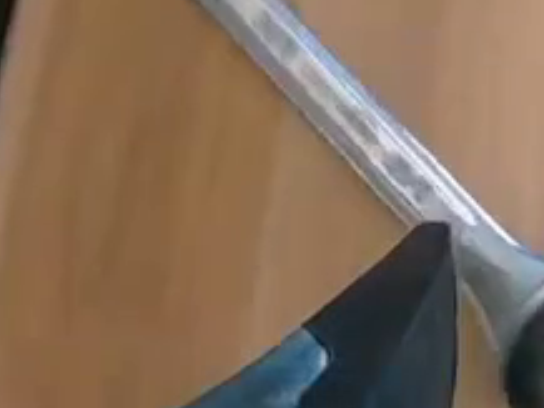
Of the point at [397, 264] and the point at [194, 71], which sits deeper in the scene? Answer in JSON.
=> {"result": "point at [194, 71]"}
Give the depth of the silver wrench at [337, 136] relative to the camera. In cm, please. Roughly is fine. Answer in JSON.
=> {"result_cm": 15}
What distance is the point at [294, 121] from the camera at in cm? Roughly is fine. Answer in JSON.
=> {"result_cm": 15}
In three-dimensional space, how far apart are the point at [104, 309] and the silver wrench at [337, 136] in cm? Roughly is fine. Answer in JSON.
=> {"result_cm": 5}
